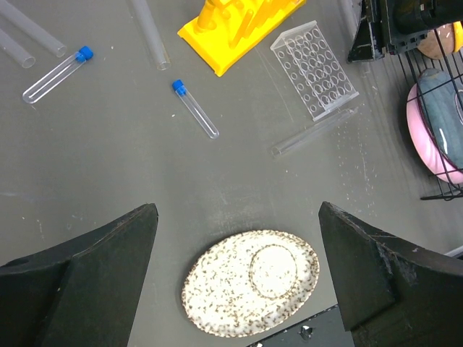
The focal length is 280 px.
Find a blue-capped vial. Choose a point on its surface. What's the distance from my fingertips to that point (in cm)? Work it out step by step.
Where the fingertips would meet: at (237, 210), depth ~ 14.9 cm
Blue-capped vial: at (40, 88), depth ~ 29.4 cm
Ahead = object depth - fingertip depth = 29.4 - 14.9 = 14.5 cm
Right of the fingertips ~ -20.5 cm
Down from the fingertips ~ -10.9 cm
Distance = sqrt(ahead**2 + right**2 + down**2) = sqrt(14.5**2 + (-20.5)**2 + (-10.9)**2) = 27.4 cm
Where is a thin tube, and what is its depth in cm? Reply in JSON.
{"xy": [53, 46], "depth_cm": 30.7}
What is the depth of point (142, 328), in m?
0.287
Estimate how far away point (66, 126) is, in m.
0.297
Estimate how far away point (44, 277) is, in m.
0.065
